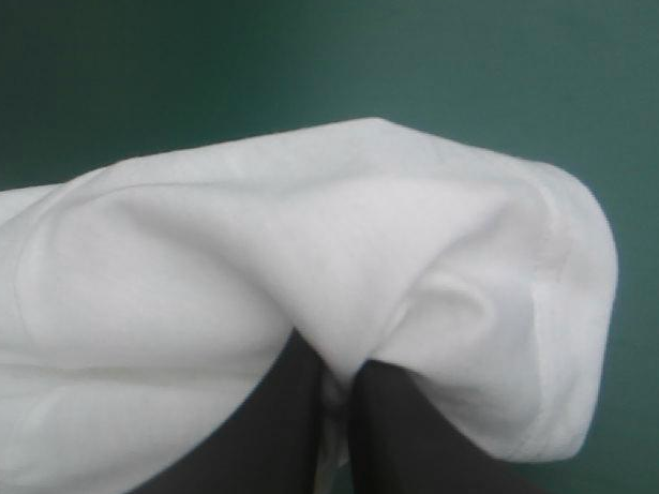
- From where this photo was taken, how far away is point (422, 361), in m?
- 0.101 m
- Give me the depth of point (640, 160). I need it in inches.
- 6.3 in
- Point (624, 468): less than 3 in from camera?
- No
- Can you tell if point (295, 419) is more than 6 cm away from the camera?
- Yes
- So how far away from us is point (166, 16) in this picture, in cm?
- 19.3 cm
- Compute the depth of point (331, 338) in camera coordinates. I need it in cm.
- 10.2 cm
